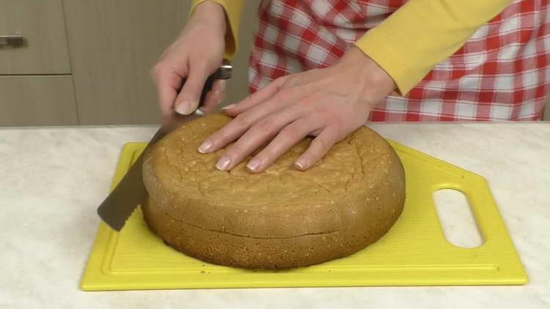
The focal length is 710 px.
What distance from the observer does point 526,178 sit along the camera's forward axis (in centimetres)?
91

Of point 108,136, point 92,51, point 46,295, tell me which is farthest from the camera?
point 92,51

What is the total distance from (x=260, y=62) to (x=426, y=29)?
0.39 m

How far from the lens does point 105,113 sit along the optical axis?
6.48ft

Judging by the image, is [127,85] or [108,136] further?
[127,85]

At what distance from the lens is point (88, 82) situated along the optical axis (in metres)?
1.92

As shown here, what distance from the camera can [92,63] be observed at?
74.5 inches

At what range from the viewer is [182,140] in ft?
2.81

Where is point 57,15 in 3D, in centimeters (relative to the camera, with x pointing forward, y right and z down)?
(181, -56, -36)

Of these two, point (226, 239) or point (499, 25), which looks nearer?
point (226, 239)

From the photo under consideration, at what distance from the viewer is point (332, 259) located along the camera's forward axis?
0.75 meters

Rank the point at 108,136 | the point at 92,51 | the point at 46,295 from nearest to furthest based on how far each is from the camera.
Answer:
the point at 46,295
the point at 108,136
the point at 92,51

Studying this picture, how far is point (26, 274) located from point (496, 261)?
49 centimetres

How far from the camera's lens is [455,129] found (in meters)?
1.03

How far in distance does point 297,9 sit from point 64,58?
0.94m

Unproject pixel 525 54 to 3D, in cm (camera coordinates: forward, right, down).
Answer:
(113, 40, -16)

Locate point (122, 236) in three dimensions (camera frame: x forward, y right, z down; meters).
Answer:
(0.79, -0.17, 0.09)

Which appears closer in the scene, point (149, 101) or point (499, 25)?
point (499, 25)

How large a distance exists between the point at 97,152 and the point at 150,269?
292 millimetres

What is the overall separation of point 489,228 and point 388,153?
0.14 meters

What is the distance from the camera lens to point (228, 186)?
0.75 m

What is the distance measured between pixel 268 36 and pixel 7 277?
634 mm

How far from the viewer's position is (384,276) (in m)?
0.72
